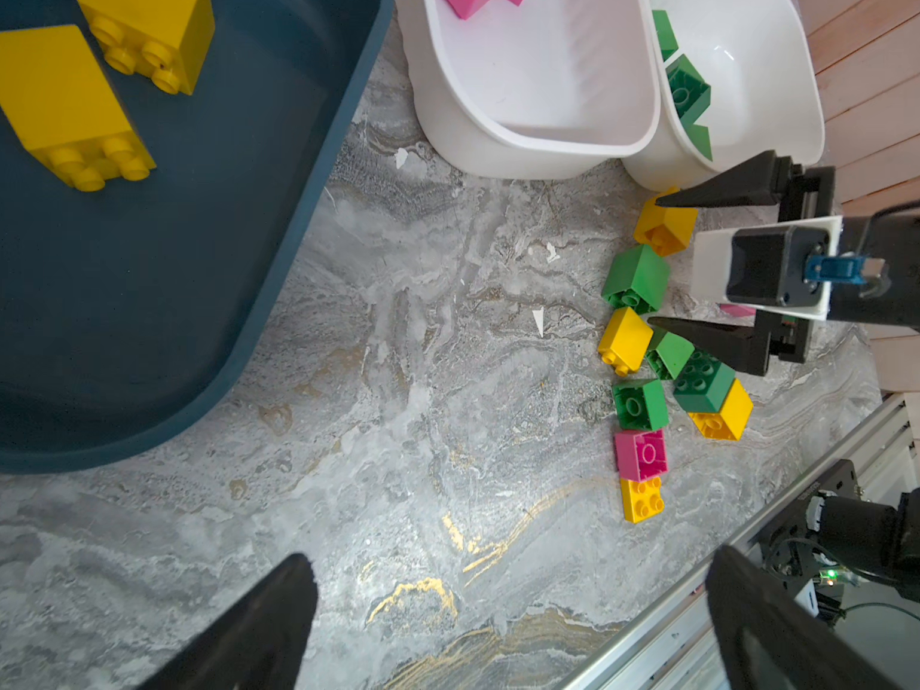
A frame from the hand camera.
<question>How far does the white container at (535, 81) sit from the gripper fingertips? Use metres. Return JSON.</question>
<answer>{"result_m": 0.313}</answer>
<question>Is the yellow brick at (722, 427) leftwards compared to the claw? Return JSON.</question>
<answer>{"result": false}</answer>
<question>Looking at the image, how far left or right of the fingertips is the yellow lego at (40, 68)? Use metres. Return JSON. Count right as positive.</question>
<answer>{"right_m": -0.166}</answer>
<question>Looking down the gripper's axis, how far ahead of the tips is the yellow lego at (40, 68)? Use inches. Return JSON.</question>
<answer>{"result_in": 4.4}</answer>
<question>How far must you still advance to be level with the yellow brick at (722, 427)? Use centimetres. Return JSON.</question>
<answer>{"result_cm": 21.3}</answer>
